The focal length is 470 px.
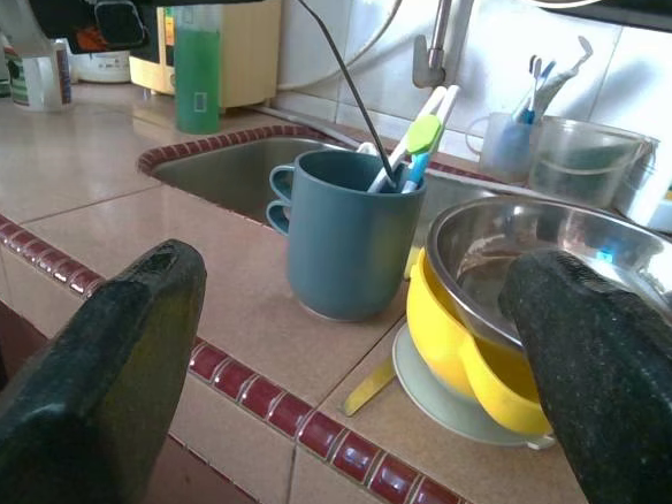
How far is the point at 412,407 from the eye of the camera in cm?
24.6

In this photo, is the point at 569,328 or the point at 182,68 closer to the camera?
the point at 569,328

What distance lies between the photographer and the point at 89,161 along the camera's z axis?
497mm

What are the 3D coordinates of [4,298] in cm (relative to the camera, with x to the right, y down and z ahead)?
(-27.6, 3.9, 37.9)

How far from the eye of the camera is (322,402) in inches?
9.52

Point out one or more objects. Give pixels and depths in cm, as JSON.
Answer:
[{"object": "flat yellowish utensil", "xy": [369, 387], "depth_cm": 25.5}, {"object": "pale plate", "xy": [436, 384], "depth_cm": 23.6}]

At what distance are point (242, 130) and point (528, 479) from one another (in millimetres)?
591

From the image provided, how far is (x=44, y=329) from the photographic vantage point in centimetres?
35.3

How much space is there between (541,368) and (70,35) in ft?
0.820

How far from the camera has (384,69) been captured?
72.1 centimetres

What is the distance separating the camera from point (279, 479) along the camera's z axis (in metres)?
0.245

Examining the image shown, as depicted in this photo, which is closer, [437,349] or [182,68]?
[437,349]

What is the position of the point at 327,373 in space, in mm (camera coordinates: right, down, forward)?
(-5, 68, 260)

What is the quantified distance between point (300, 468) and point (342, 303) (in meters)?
0.093

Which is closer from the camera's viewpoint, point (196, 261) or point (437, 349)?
point (196, 261)

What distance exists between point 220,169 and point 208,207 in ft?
0.739

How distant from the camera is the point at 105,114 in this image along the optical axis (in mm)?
673

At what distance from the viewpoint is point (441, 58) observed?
643 mm
